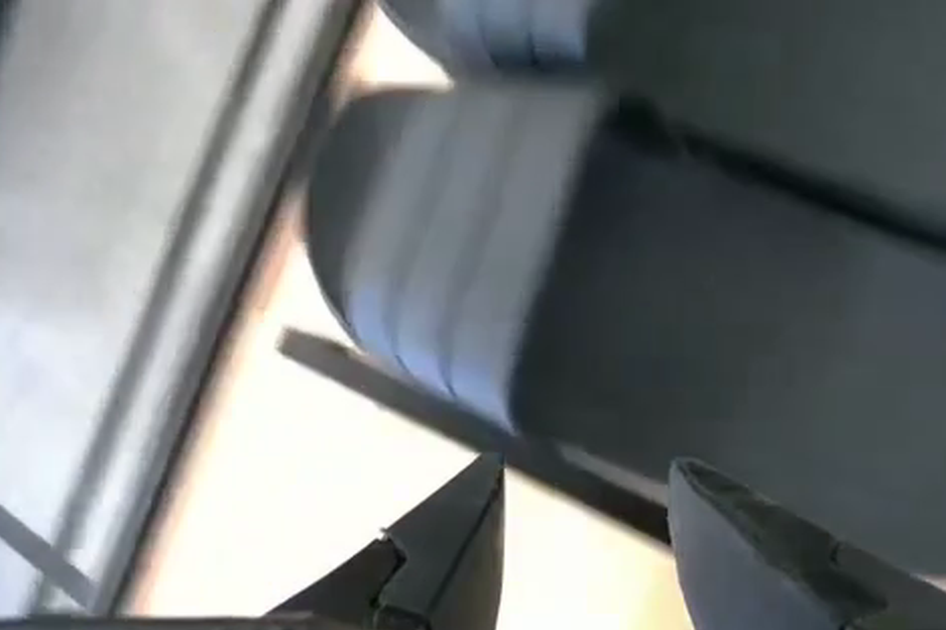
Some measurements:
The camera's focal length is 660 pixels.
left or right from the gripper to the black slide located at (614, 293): right
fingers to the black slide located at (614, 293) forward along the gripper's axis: 8.1 cm
